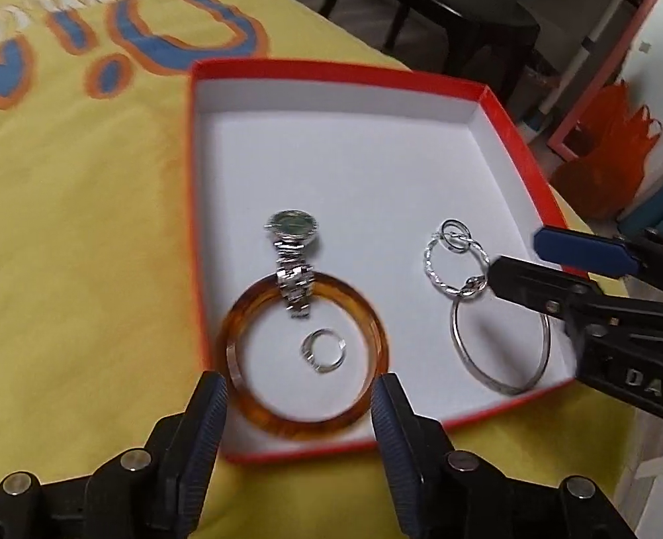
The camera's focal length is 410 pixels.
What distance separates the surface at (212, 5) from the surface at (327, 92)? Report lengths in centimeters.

roughly 18.5 centimeters

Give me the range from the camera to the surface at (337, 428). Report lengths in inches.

The camera is 6.4 inches from the surface at (337, 428).

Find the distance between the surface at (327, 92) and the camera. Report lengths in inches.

The camera is 9.5 inches from the surface at (327, 92).

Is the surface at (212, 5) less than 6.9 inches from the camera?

no

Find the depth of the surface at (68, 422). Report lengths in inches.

5.2 inches.

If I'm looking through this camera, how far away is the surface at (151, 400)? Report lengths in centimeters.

Its depth is about 14.9 centimeters.

